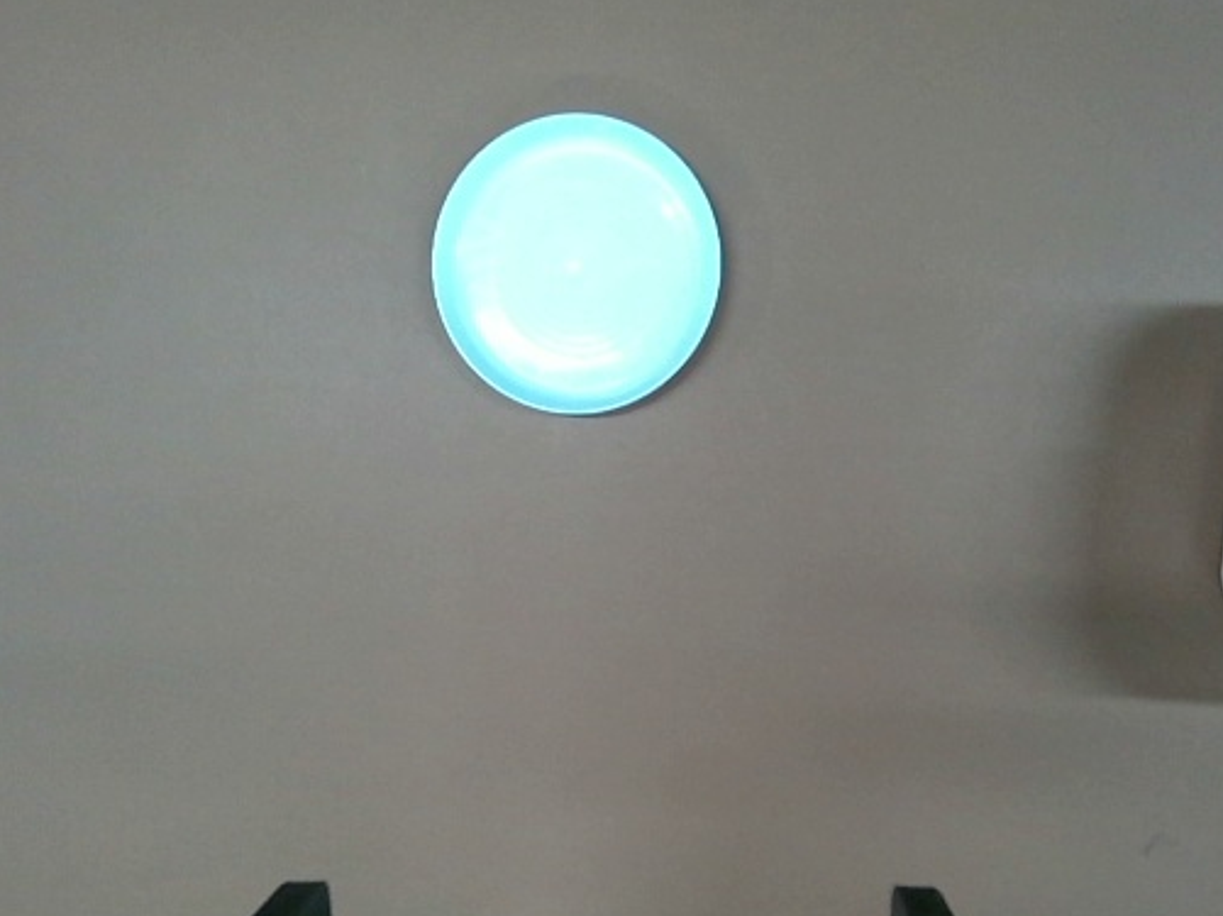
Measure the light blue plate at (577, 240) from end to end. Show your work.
Actual size ≈ 18.3 cm
Opposite edges: (560, 410), (593, 116)
Apparent size = sqrt((593 - 560)^2 + (410 - 116)^2) = 296 px
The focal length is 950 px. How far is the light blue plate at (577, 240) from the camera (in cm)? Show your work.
Depth = focal length * actual size / apparent size = 950 * 18.3 / 296 = 58.7 cm
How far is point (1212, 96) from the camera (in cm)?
57.6
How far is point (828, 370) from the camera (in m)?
0.61
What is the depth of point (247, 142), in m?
0.62
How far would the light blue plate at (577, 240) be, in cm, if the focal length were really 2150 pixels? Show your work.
Depth = focal length * actual size / apparent size = 2150 * 18.3 / 296 = 132.9 cm
